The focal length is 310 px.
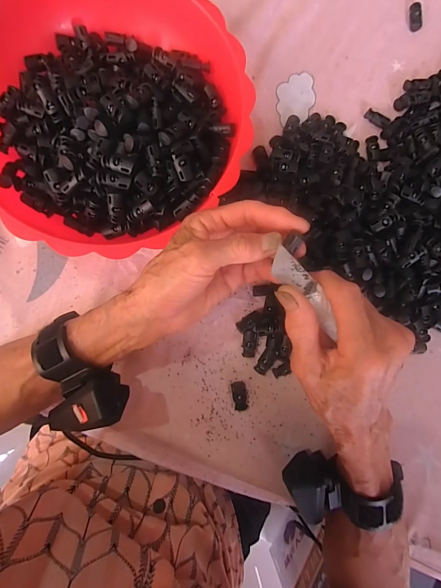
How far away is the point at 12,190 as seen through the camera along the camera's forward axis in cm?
26.3

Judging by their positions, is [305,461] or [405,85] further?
[405,85]

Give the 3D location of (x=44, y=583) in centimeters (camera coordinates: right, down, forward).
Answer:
(-11.7, 19.3, 20.4)

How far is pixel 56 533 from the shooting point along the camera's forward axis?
251 mm

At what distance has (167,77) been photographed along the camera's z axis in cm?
27.3

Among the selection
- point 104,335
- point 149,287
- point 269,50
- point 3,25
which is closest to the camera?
point 149,287

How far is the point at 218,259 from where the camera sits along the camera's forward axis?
0.20 m

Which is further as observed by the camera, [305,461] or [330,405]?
[305,461]

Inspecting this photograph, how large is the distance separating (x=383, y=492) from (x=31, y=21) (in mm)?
504

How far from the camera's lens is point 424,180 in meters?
0.32

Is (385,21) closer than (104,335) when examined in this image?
No

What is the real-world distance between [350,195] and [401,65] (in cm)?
19.7

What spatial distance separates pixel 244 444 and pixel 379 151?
1.133 feet

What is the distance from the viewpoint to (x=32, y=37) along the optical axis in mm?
276

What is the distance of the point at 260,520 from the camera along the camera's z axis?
0.47 metres

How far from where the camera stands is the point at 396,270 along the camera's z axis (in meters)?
0.30

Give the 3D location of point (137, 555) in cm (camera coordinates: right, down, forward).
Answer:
(-6.6, 20.7, 24.4)

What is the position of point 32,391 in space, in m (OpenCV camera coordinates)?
(-0.158, 0.082, 0.257)

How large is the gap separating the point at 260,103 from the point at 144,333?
0.908ft

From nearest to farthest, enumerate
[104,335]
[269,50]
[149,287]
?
1. [149,287]
2. [104,335]
3. [269,50]

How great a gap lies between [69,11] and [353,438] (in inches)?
17.23

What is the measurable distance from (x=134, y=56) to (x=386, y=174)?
0.887 feet

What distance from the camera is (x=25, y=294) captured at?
0.997 feet
